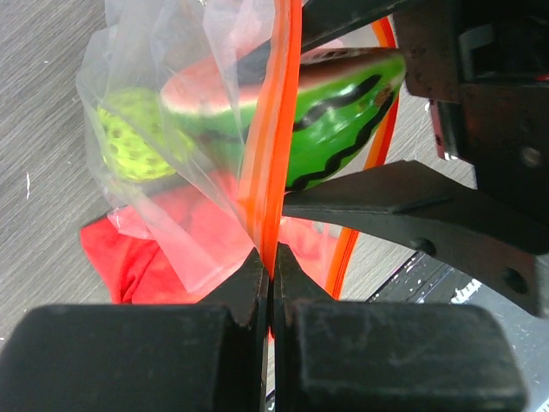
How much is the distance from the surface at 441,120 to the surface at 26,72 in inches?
13.1 inches.
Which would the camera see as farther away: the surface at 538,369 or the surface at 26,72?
The surface at 538,369.
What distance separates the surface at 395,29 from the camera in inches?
5.7 inches.
